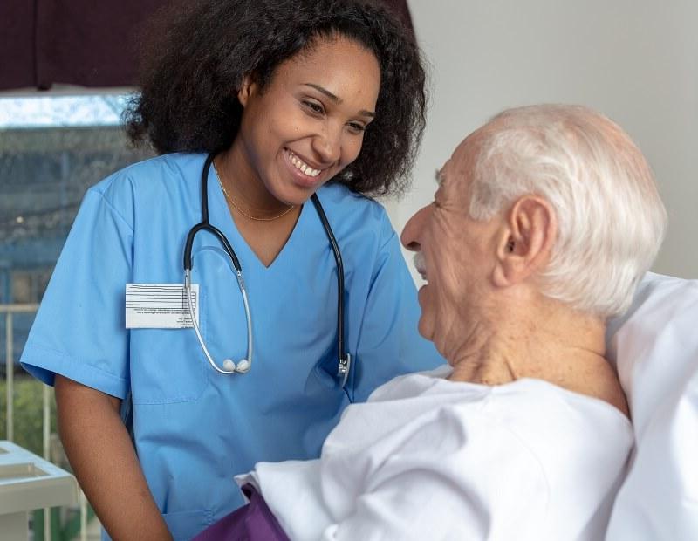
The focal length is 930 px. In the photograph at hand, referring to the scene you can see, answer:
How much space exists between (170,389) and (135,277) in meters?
0.17

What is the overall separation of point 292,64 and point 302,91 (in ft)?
0.20

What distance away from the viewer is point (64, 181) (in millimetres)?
3498

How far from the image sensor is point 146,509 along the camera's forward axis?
125cm

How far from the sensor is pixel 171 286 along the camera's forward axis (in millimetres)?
1379

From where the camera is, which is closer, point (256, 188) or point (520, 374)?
point (520, 374)

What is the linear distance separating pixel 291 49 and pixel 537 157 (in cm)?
60

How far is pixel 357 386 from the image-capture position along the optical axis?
150 cm

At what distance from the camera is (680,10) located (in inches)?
101

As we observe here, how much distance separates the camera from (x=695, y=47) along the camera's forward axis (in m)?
2.53

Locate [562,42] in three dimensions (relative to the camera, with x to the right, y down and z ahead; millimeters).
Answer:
(648, -694, 2842)

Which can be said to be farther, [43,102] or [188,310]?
[43,102]

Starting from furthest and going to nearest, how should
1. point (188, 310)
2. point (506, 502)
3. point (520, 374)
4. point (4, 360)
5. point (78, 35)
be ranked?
point (4, 360)
point (78, 35)
point (188, 310)
point (520, 374)
point (506, 502)

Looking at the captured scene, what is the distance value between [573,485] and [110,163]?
9.53 ft

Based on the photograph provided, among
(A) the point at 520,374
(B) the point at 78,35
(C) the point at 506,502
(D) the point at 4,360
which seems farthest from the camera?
(D) the point at 4,360

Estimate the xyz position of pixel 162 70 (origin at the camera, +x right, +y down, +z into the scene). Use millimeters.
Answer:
(-318, -342, 1596)

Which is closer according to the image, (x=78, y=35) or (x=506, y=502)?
(x=506, y=502)

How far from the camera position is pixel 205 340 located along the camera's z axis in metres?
1.41

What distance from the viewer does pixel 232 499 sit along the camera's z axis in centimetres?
136

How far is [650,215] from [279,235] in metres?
0.71

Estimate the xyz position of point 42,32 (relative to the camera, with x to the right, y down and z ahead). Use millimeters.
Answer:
(-976, -757, 2975)

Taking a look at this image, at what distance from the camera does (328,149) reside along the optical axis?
1.40 meters

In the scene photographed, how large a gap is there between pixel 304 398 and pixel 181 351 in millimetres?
204
